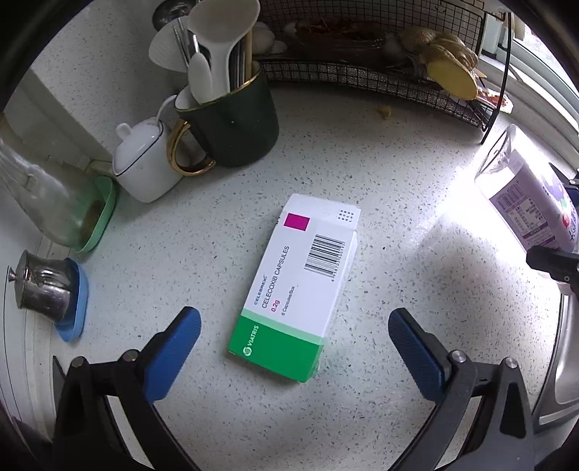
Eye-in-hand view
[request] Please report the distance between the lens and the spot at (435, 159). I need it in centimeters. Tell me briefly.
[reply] Roughly 18.2 cm from the viewpoint.
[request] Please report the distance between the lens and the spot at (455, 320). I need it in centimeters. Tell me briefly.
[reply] Estimated at 13.1 cm.
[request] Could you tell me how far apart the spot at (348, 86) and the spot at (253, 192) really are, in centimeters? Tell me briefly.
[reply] Somewhere around 20.4 cm.
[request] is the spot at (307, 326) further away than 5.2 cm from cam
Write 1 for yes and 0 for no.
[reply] 1
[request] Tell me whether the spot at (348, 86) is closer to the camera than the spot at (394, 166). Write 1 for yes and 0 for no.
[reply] 0
